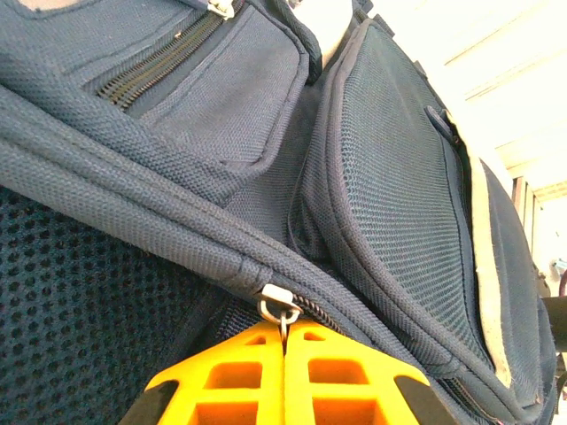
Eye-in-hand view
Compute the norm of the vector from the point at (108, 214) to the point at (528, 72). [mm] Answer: 677 mm
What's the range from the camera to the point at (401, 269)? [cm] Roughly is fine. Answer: 11 cm
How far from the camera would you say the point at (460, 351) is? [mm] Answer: 101 mm
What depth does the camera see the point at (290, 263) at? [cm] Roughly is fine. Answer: 8 cm
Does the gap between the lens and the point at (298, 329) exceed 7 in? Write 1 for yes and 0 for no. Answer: 0
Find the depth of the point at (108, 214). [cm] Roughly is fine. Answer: 7 cm
